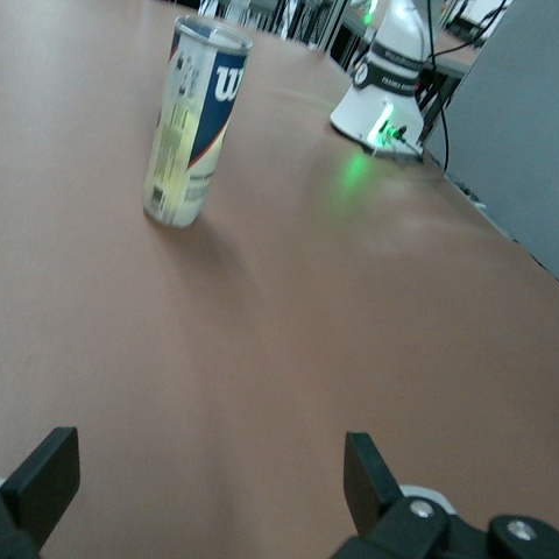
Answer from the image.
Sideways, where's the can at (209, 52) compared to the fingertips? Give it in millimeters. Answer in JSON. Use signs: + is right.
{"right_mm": -18}
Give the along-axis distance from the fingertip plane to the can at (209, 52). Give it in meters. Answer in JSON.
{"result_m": 0.267}
